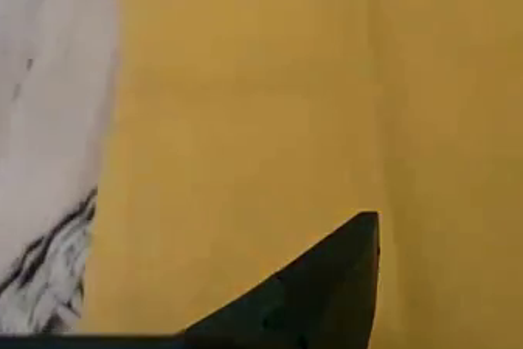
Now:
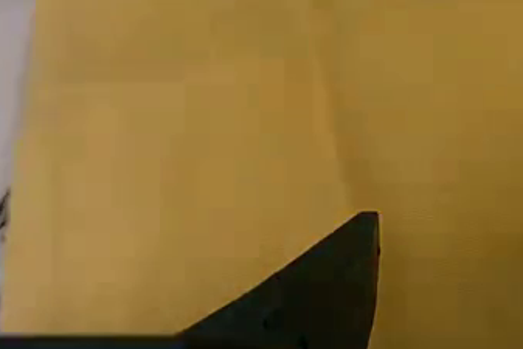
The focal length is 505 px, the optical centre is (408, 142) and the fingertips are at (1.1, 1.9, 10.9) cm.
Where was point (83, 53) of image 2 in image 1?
[165, 76]
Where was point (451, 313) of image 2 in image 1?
[473, 314]
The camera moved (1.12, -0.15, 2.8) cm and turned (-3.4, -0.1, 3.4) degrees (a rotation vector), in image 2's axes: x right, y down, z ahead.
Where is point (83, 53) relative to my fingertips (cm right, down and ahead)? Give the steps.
Match in image 1: (165, 76)
Lens distortion: small
With the camera's turn undone = (165, 76) rotated by (3.4, 0.1, -3.4) degrees = (160, 60)
Shift in x = 160 - 83 = 77 px
Pixels from centre = 160 - 408 = -248 px
Depth = (focal length * move right - pixels from centre * move ahead) / shift = (505 * 1.12 - (-248) * 2.8) / 77 = (565.6 - (-694.4)) / 77 = 1260 / 77 = 16.4 cm
Right of the camera = (x - centre x) * depth / focal length = (83 - 408) * 16.4 / 505 = -10.6 cm
Down from the camera = (y - centre y) * depth / focal length = (53 - 142) * 16.4 / 505 = -2.9 cm
Offset = (right, down, depth) - fingertips = (-10.6, -2.9, 16.4) - (1.1, 1.9, 10.9) = (-11.7, -4.8, 5.5) cm
If I closed now, would that point be between the fingertips? no
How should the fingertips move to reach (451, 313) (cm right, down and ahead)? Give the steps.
Match in image 1: (473, 314)
Lens distortion: small
With the camera's turn undone = (473, 314) rotated by (3.4, 0.1, -3.4) degrees = (482, 277)
Shift in y = 277 - 313 = -36 px
Pixels from centre = 277 - 142 = 135 px
Depth = (focal length * move down - pixels from centre * move ahead) / shift = (505 * (-0.15) - 135 * 2.8) / (-36) = (-75.75 - 378) / (-36) = -453.75 / (-36) = 12.6 cm
Right of the camera = (x - centre x) * depth / focal length = (451 - 408) * 12.6 / 505 = 1.1 cm
Down from the camera = (y - centre y) * depth / focal length = (313 - 142) * 12.6 / 505 = 4.3 cm
Offset = (right, down, depth) - fingertips = (1.1, 4.3, 12.6) - (1.1, 1.9, 10.9) = (0.0, 2.4, 1.7) cm
If I closed now, would that point be between the fingertips? no
